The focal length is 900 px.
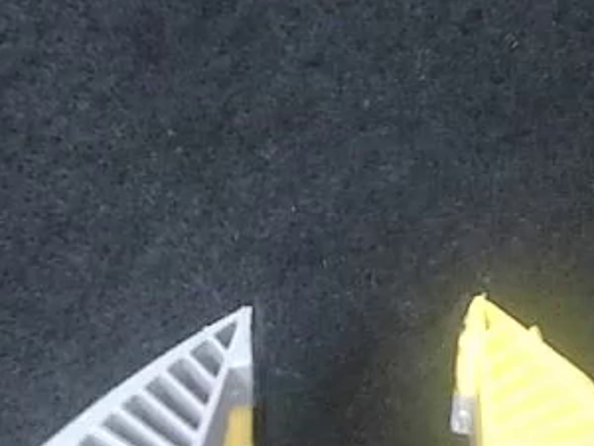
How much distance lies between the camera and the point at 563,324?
0.557 ft

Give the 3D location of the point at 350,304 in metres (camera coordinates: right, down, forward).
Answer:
(0.010, 0.015, 0.167)

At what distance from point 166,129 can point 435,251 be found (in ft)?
0.185

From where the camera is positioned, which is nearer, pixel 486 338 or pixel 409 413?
pixel 486 338

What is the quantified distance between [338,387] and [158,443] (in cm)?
6.8

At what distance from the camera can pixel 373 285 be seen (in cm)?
16.9

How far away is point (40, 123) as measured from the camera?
0.560ft

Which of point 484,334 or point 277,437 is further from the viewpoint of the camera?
point 277,437

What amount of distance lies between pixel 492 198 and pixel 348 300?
1.40 inches

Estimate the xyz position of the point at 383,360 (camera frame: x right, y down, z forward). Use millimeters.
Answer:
(16, 25, 165)

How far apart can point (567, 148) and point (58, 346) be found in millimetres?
104

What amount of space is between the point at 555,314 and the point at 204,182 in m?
0.072

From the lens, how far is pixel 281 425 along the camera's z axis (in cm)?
16.1

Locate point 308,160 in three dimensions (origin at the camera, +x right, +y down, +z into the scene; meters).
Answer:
(0.002, -0.012, 0.173)

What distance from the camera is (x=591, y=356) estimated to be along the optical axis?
16.9cm

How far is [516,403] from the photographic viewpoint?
0.371 ft

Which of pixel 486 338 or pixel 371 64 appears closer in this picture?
pixel 486 338

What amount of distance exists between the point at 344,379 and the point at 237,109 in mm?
55

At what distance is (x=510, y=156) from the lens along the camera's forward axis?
0.177m

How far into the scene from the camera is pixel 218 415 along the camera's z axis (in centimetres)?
10.7

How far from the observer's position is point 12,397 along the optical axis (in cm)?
15.9
